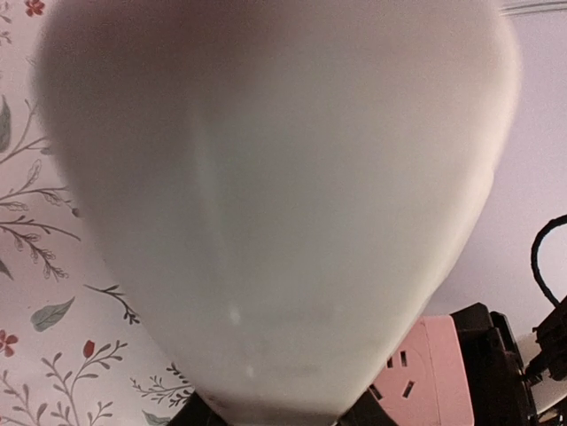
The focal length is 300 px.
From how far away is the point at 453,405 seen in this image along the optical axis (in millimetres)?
88

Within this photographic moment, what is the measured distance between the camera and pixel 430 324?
0.119m

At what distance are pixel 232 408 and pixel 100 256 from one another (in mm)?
147

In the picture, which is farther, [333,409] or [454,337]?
[454,337]

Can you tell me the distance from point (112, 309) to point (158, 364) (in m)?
0.055

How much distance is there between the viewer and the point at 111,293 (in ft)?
0.553

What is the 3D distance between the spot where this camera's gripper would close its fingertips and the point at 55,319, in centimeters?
13.7

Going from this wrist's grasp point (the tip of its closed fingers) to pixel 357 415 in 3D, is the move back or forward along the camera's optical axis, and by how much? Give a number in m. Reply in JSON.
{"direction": "back", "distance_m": 0.035}

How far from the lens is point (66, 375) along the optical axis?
5.10 inches

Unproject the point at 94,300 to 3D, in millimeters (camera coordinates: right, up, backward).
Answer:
(-116, -57, -158)

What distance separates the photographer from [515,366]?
0.125 meters

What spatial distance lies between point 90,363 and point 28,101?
16.4 centimetres

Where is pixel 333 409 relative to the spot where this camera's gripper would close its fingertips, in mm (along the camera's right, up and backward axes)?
(13, 4, 31)

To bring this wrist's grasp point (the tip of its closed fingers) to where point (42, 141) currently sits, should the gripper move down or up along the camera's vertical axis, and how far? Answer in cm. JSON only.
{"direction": "up", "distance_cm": 9.3}

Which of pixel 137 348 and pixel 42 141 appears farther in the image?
pixel 137 348

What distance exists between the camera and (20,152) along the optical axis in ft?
0.416

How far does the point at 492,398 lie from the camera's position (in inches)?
4.82

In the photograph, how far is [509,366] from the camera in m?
0.124

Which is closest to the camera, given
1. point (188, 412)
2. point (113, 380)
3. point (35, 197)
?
point (188, 412)

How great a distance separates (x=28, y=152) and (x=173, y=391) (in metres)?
0.194

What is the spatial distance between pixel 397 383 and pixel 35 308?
0.608 ft

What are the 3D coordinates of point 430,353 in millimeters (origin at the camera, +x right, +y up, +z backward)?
(64, -62, -108)

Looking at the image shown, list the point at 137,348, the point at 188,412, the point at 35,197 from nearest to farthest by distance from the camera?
the point at 188,412 → the point at 35,197 → the point at 137,348

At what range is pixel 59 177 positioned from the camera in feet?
0.486

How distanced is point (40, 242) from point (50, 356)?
6.6cm

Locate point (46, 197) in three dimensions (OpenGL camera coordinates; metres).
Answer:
(-0.137, 0.007, -0.140)

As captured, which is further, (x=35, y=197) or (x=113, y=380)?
(x=113, y=380)
